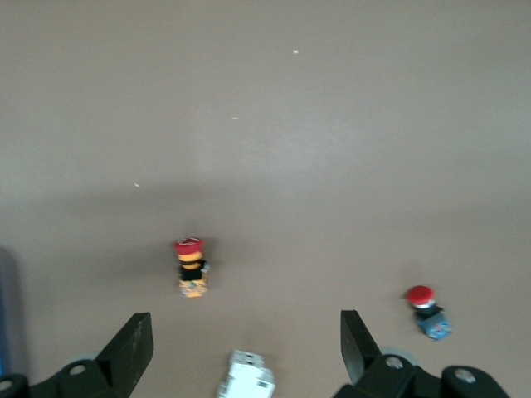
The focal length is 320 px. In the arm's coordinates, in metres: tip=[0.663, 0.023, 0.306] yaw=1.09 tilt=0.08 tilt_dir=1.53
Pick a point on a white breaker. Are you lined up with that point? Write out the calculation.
White breaker: at (247, 381)
Spot straight below the gripper: (242, 224)
Gap right in the picture ≈ 0.003 m
Gap up in the picture ≈ -0.223 m
Picture right, in the arm's axes = (cos(yaw), sin(yaw)) = (cos(1.09), sin(1.09)) = (0.462, 0.887)
Picture up, in the arm's axes = (-sin(yaw), cos(yaw)) = (-0.887, 0.462)
Move = gap right · picture right + gap up · picture up = 0.003 · (0.462, 0.887) + (-0.223) · (-0.887, 0.462) = (0.199, -0.100) m
Goal = tip + move = (0.663, 0.023) + (0.199, -0.100) = (0.862, -0.077) m
Distance to move = √(0.199² + (-0.100)²) = 0.223 m
Lined up (within 0.02 m)? 0.223 ≥ 0.02, so no
